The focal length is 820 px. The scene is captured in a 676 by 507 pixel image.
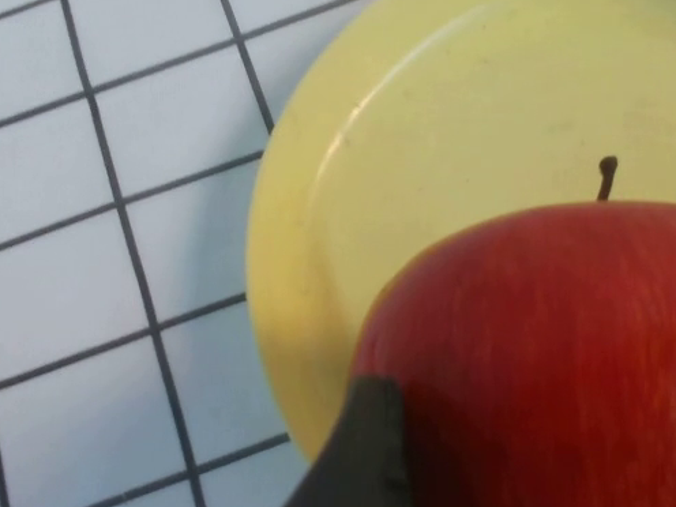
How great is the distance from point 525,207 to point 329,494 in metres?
0.165

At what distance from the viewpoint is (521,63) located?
24.4 centimetres

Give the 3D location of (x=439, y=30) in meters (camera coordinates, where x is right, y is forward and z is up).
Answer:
(0.030, 0.245, 0.066)

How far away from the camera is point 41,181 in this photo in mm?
262

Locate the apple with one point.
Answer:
(585, 379)

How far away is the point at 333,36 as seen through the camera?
26.7cm

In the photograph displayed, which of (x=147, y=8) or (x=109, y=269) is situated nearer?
(x=109, y=269)

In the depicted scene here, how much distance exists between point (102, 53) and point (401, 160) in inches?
4.32

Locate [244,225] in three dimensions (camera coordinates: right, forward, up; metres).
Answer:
(-0.028, 0.247, 0.008)

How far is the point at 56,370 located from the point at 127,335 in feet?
0.073

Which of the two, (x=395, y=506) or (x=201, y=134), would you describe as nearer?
(x=395, y=506)

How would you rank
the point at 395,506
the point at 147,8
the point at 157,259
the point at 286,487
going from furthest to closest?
the point at 147,8, the point at 157,259, the point at 286,487, the point at 395,506

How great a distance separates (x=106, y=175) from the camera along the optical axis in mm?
259

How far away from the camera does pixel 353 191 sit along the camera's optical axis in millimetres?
240

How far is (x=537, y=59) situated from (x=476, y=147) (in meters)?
0.031

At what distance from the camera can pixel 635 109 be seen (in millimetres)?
238

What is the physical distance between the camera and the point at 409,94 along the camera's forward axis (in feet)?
0.805

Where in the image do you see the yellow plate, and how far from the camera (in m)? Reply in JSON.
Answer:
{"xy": [449, 79], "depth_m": 0.245}

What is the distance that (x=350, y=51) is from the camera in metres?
0.245
